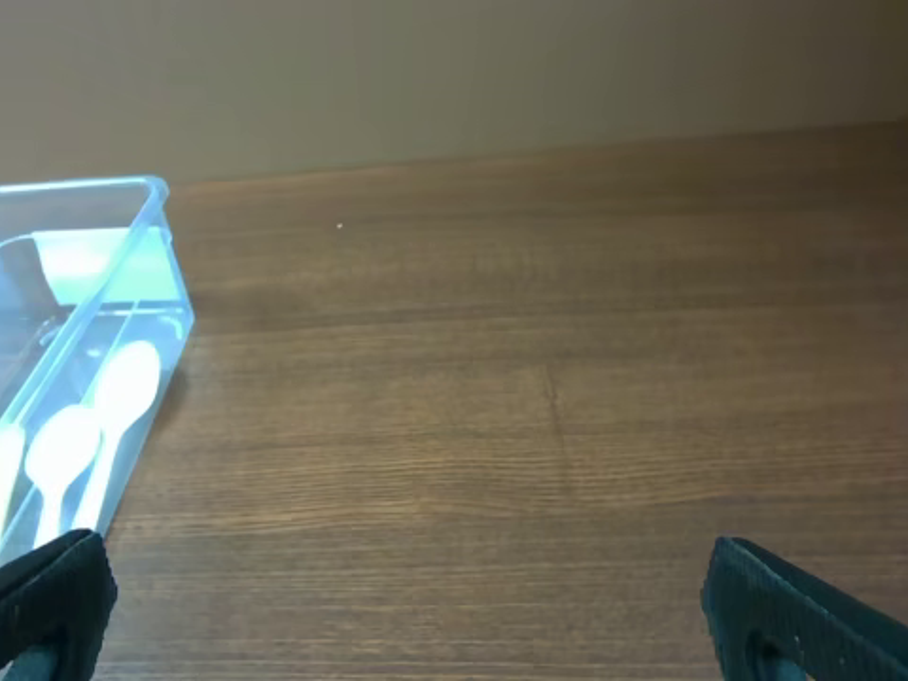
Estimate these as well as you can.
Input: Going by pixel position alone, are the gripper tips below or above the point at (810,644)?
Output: The gripper tips appear above the point at (810,644) in the picture.
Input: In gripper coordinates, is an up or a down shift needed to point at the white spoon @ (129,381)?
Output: It's down in the gripper's frame.
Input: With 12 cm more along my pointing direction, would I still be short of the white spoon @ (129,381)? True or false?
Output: True
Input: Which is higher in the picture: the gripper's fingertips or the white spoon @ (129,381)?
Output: In the picture, the white spoon @ (129,381) appears higher than the gripper's fingertips.
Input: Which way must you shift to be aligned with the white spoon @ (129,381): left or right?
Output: Confirmed: left.
